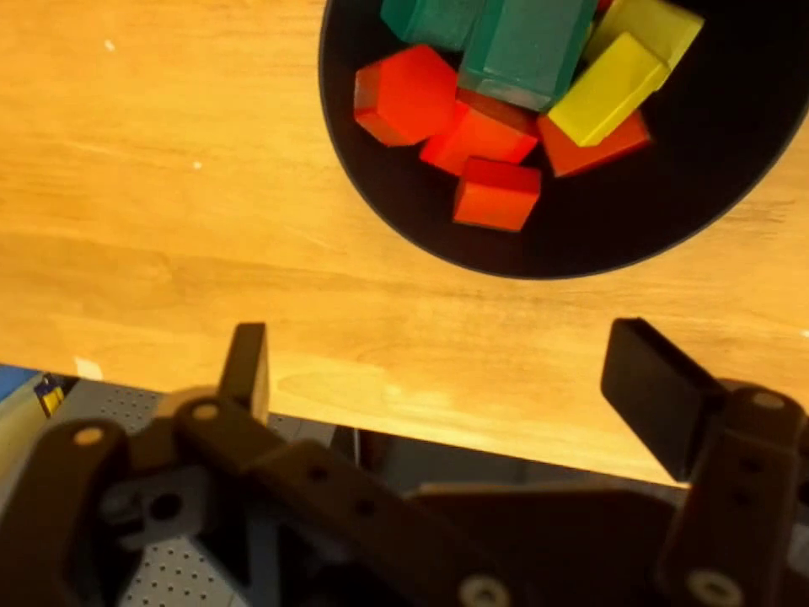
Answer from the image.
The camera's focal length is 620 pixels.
required jaw opening for the yellow block at x=627, y=72 (inches): 1.0
less depth (the bowl vs the green block at x=530, y=32): green block
